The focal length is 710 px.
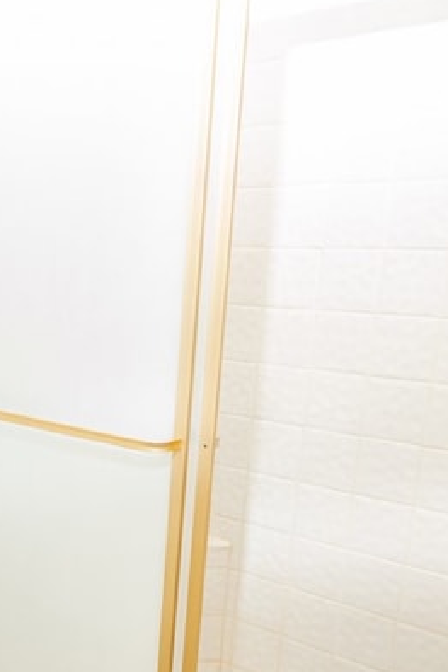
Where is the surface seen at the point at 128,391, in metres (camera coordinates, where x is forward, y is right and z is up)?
(1.39, -0.19, -0.11)

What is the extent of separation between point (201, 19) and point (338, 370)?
3.48 feet

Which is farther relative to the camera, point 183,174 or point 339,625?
point 339,625

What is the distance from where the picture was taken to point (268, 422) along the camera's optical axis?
2163mm

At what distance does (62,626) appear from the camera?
1.48 metres

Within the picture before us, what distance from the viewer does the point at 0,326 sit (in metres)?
1.56

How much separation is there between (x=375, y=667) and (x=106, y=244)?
4.68ft

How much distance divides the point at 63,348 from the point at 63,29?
61cm

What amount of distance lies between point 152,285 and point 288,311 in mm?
839

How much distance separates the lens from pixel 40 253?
59.0 inches

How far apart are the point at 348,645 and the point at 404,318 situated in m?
0.94

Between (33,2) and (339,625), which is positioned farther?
(339,625)

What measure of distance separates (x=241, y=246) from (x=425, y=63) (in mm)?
617

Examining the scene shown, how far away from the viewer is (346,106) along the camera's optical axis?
6.79 feet

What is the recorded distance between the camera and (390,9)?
2012 mm

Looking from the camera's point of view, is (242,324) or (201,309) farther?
(242,324)

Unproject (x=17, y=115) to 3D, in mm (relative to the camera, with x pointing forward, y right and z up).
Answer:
(1521, -438, 448)

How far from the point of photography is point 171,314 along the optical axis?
52.6 inches

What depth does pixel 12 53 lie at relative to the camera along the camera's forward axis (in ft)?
5.00

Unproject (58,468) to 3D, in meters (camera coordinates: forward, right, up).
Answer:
(1.48, -0.36, -0.29)

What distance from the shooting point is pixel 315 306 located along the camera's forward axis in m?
2.10
